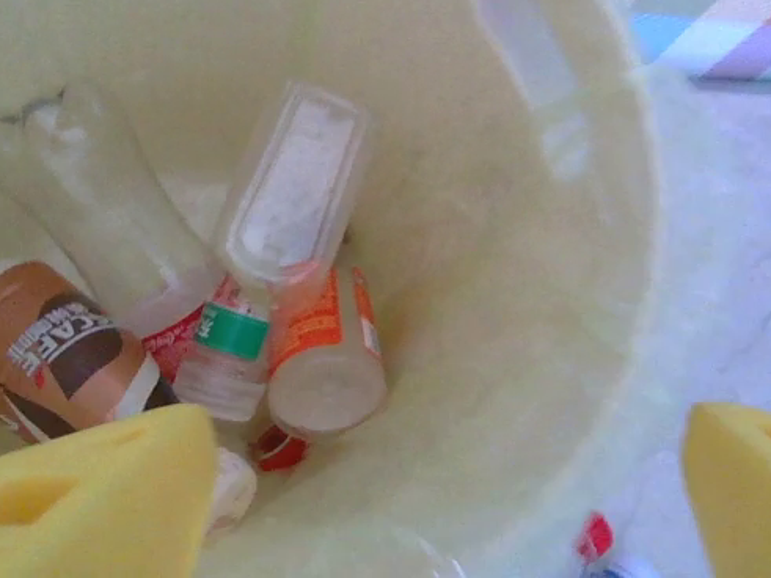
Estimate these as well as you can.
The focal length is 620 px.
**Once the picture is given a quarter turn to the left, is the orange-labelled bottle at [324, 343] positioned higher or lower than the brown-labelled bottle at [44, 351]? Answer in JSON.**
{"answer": "higher"}

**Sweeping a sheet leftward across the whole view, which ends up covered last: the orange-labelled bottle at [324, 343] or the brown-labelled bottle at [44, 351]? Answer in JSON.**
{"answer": "the brown-labelled bottle"}

